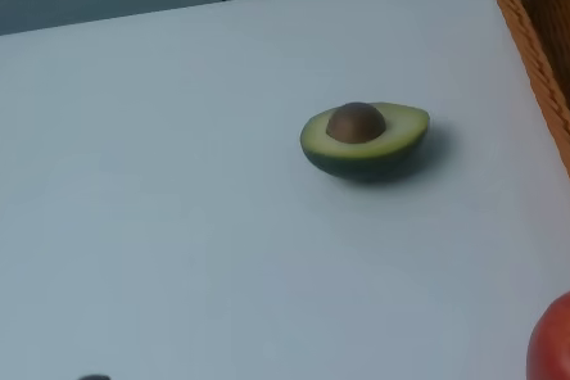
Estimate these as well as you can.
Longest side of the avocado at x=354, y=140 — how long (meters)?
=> close to 0.079 m
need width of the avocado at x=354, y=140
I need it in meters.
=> Close to 0.051 m.
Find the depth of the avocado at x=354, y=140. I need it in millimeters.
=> It's 503 mm away.
